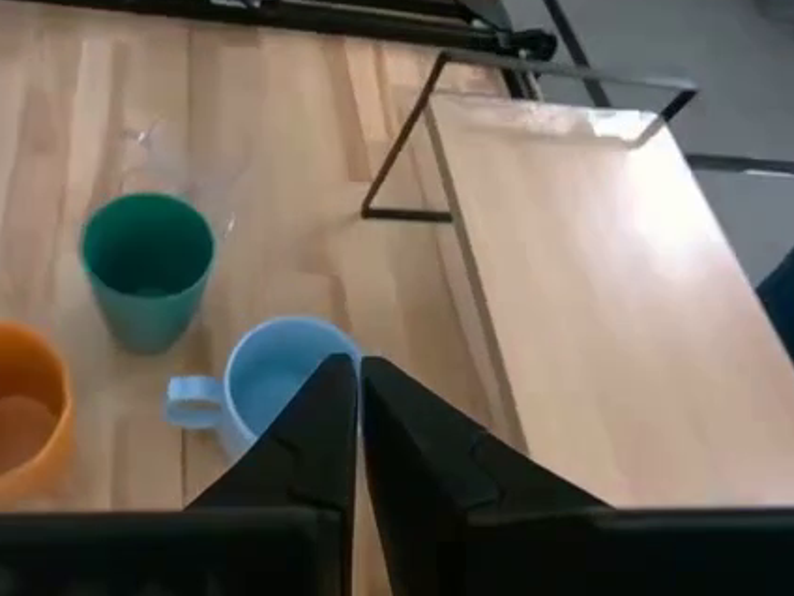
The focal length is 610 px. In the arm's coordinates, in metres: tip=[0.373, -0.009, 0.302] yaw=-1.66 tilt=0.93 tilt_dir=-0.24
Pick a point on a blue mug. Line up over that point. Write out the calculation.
Blue mug: at (287, 372)
Going straight down, the gripper lands at: (225, 575)
Error right in the image ≈ 0.026 m
Error up in the image ≈ 0.114 m
Image right, in the arm's axes = (cos(yaw), sin(yaw)) = (cos(-1.66), sin(-1.66)) = (-0.089, -0.996)
Image up, in the arm's axes = (-sin(yaw), cos(yaw)) = (0.996, -0.089)
Move = error right · image right + error up · image up = 0.026 · (-0.089, -0.996) + 0.114 · (0.996, -0.089) = (0.111, -0.036) m
Goal = tip + move = (0.373, -0.009) + (0.111, -0.036) = (0.484, -0.045) m
Distance to move = √(0.111² + (-0.036)²) = 0.117 m
Lined up to begin with (within 0.02 m)? 0.117 ≥ 0.02, so no
